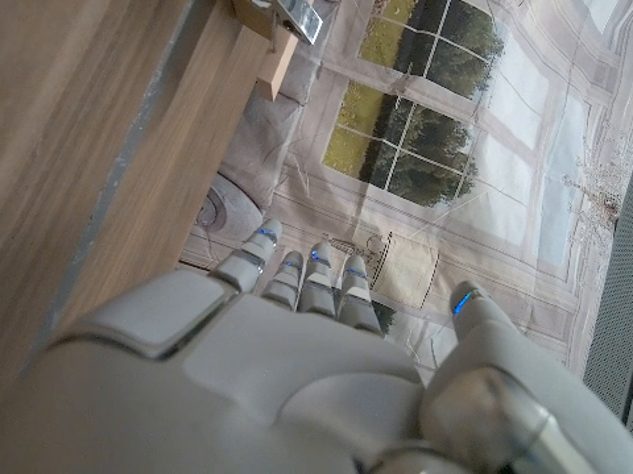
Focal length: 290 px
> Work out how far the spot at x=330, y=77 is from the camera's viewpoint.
53.7cm
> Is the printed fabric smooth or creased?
It's creased.
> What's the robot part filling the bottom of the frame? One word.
Hand
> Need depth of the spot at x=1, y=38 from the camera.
12.5cm
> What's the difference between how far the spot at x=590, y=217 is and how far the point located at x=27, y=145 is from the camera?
45.3cm
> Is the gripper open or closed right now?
It's open, with the thumb held apart from the fingers.
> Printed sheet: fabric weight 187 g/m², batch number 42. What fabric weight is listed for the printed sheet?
The printed sheet's fabric weight is listed as 187 g/m².
